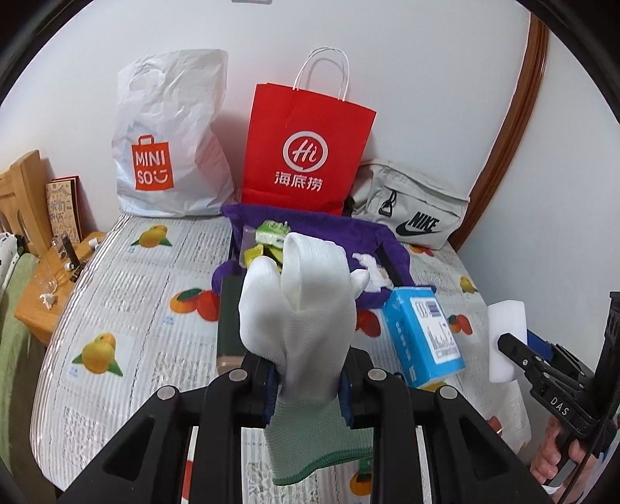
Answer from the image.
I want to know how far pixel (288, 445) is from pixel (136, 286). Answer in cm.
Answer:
I get 33.2 cm.
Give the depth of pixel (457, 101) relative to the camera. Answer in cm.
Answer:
It's 43.0 cm away.
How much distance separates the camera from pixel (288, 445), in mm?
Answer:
Depth: 97 mm.
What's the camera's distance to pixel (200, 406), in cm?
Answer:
Roughly 6.6 cm from the viewpoint.
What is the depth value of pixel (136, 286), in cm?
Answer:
It's roughly 30.2 cm from the lens.
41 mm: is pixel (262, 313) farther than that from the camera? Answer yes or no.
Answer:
Yes
